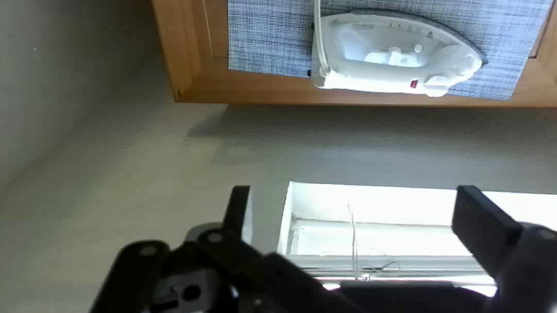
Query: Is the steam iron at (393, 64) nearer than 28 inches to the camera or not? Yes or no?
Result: yes
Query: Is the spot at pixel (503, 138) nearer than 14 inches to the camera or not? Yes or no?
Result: no
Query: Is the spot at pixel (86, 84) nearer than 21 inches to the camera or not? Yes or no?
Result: no
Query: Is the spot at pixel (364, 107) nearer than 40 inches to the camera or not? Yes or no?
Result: yes
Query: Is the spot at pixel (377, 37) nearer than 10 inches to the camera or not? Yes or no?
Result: no
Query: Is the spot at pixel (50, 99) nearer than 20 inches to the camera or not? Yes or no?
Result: no
